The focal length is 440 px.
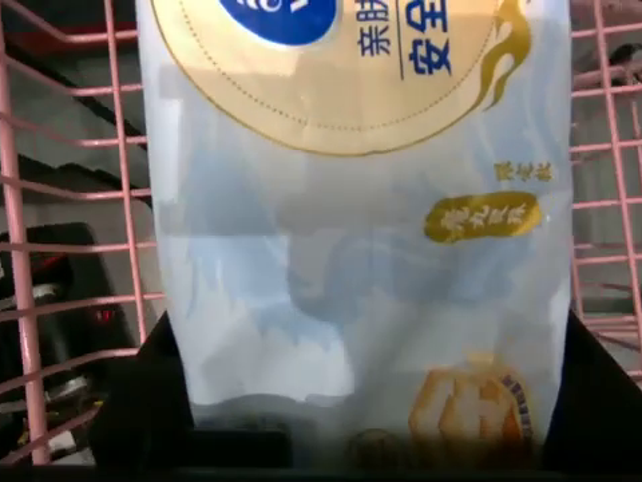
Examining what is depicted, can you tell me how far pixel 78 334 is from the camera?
24.48 inches

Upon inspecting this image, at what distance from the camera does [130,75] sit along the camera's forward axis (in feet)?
2.886

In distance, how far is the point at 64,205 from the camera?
23.76 inches

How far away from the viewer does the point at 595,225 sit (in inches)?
28.41

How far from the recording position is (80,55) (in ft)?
2.805

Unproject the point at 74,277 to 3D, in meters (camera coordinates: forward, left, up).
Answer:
(0.604, 0.346, -0.052)

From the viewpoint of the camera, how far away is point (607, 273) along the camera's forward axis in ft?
2.325

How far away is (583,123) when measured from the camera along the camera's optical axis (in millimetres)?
738

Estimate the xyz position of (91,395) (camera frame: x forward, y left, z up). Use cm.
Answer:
(67.0, 35.7, -24.1)

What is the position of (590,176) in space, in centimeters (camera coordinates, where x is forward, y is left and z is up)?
(71.9, -44.6, 10.7)

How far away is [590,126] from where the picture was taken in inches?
28.85

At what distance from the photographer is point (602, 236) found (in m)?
0.722

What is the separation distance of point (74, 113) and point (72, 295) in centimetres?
43.0
